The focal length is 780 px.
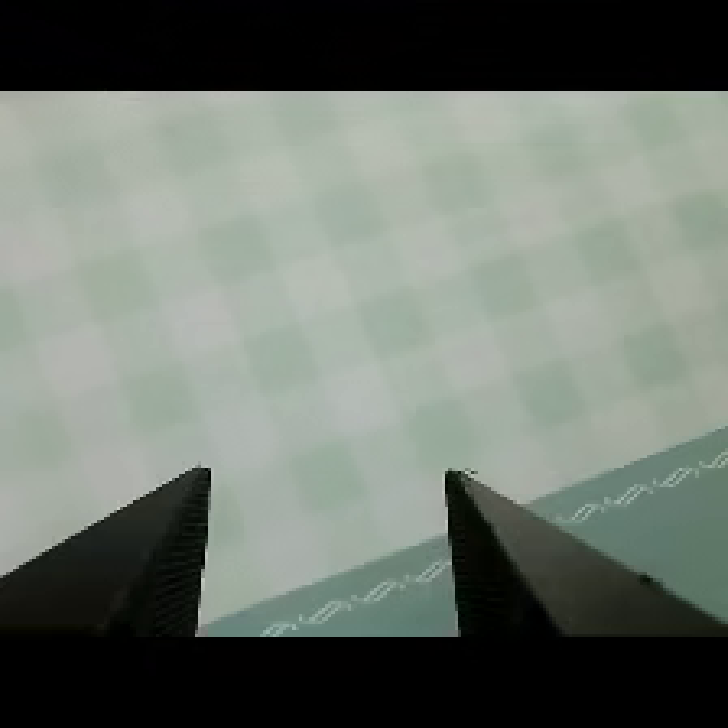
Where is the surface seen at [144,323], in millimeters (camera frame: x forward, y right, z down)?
(474, -118, -32)

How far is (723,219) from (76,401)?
1.451 ft

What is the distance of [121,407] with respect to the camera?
46.5cm

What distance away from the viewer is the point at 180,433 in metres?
0.467

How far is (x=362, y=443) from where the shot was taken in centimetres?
48.0

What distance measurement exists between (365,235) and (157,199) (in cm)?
13.3

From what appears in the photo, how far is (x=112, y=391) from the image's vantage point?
18.34 inches

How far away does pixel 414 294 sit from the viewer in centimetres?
49.9

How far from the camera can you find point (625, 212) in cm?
52.7

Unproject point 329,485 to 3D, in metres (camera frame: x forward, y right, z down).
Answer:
(0.473, -0.006, 0.066)

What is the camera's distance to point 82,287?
0.473m

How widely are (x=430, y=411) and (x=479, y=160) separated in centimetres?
17.3

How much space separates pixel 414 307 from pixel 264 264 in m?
0.098

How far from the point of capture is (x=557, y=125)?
1.749 feet

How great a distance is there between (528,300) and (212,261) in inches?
8.02

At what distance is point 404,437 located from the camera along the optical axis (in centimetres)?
48.4

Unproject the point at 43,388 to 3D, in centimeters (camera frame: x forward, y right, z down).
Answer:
(46.1, -17.5, 0.7)

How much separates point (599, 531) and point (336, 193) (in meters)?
0.272
